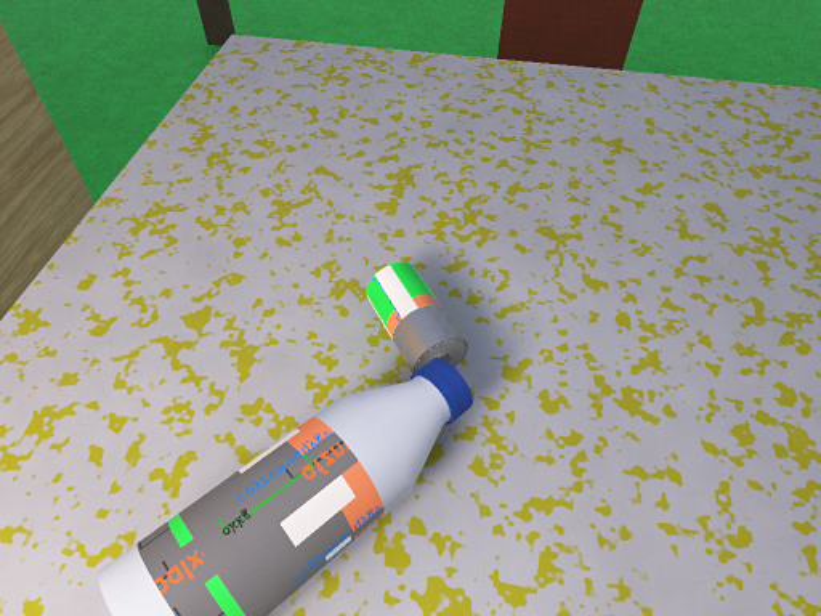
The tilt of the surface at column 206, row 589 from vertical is 60 deg.
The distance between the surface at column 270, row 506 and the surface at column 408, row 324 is 12.0 cm.
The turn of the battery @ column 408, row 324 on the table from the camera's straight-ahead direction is 27 deg.
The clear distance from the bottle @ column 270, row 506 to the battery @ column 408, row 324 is 0.6 cm.
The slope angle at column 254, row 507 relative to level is 2 deg.
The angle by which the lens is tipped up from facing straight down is 40 deg.
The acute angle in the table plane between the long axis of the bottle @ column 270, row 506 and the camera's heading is 47 deg.
